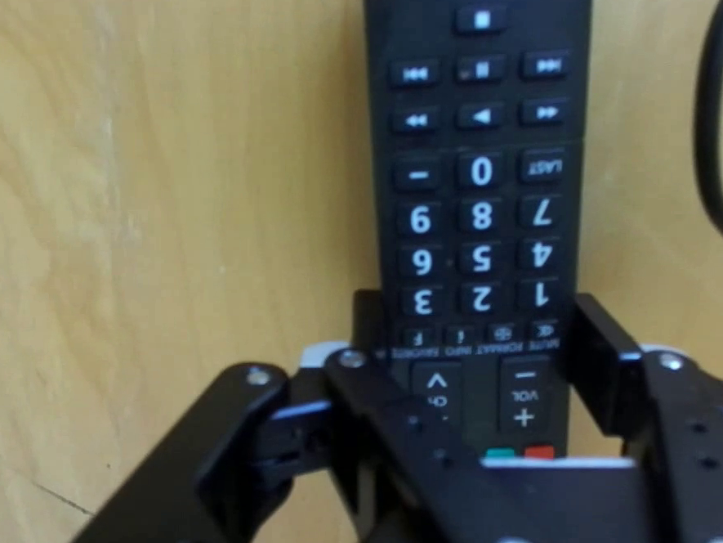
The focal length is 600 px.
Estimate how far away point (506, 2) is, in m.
0.13
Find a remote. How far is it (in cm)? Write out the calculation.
Position in the image: (478, 38)
Edges: (377, 216), (578, 216)
Span in pixels = 578 - 377 = 201 px
Physical span: about 4.7 cm
Depth = focal length * physical span / span in pixels = 600 * 4.7 / 201 = 14.0 cm
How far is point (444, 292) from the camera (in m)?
0.15
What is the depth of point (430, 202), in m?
0.14
